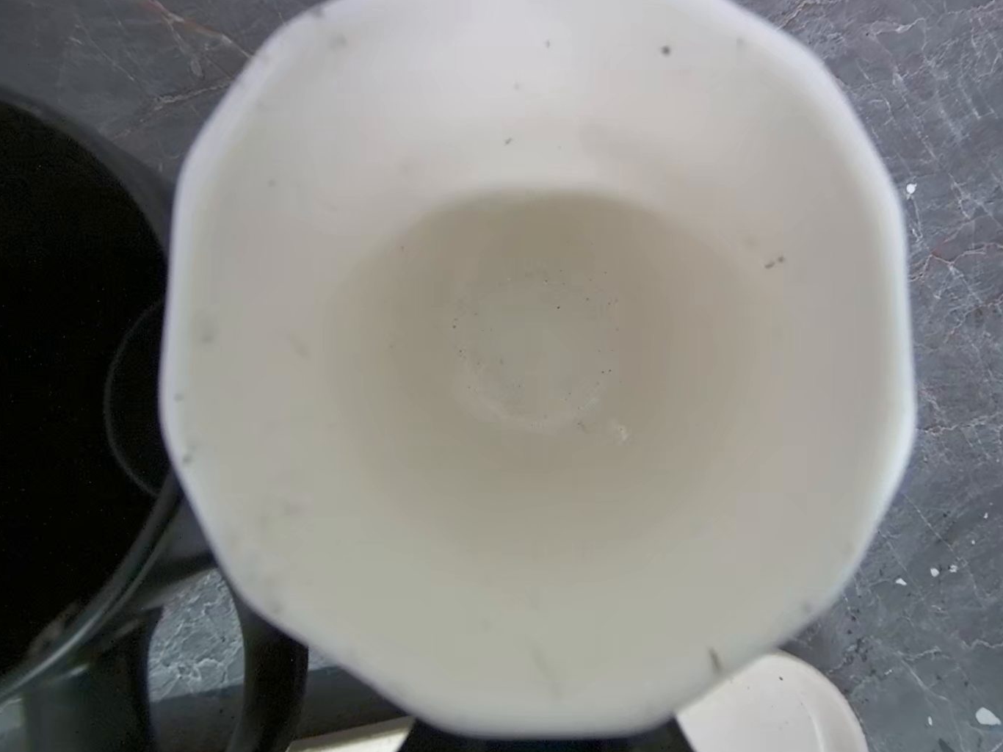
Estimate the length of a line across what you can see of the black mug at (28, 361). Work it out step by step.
Actual span ≈ 8.7 cm
Edge pixels: (28, 100), (28, 742)
Span in the image = 742 − 100 = 642 px
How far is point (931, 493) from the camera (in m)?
0.18
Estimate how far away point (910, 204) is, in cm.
19.4
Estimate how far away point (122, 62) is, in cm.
16.7
